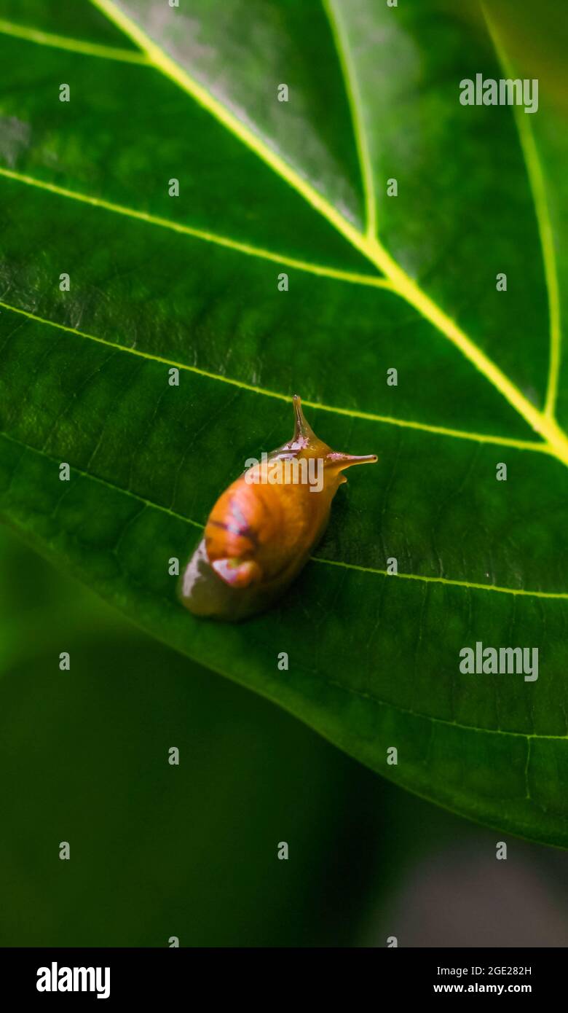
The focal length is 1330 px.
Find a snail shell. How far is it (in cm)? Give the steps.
Pixel: (264, 527)
Edges: (202, 615), (325, 444)
Span in the image = sqrt((325 - 202)**2 + (615 - 444)**2) = 211 px
Physical span ~ 1.2 cm
Distance from the camera = focal length * physical span / span in the image = 1330 * 1.2 / 211 = 7.6 cm
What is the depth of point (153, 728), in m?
0.102
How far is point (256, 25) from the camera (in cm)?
8.5
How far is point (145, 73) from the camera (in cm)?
8.4
